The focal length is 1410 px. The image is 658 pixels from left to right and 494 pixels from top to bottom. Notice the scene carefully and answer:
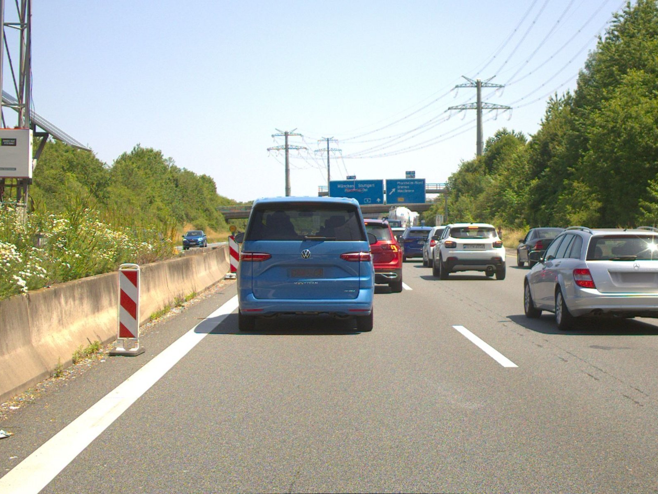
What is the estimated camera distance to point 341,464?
8894mm

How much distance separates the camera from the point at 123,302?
18.8 meters

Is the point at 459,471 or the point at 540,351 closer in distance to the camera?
the point at 459,471

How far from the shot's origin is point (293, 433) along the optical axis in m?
10.1

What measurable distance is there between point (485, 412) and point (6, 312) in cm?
420

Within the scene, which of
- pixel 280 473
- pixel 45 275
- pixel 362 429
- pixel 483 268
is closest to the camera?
pixel 280 473

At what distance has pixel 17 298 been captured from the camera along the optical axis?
12.2 meters

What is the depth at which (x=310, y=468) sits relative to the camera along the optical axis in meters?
8.73

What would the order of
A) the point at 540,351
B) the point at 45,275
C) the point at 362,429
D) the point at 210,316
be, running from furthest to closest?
the point at 210,316 > the point at 540,351 > the point at 45,275 > the point at 362,429

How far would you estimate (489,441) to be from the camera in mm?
9821

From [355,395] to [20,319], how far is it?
3084 millimetres

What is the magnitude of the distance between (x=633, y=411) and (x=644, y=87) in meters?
65.6

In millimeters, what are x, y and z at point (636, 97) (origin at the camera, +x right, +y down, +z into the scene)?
(16938, -8194, 77443)

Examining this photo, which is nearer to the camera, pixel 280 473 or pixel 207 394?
pixel 280 473

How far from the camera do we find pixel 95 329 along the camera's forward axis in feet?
53.4

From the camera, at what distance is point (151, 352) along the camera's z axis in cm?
1595

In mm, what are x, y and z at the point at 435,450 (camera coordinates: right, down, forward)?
(713, 1352, 9425)

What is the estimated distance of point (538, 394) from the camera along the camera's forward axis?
489 inches

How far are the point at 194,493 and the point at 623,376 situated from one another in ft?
23.4

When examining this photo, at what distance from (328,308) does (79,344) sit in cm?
464

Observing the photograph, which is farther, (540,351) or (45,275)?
(540,351)

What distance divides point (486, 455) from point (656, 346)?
954 centimetres

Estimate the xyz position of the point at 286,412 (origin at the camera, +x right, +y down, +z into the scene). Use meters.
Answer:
(-0.34, 1.32, 11.32)
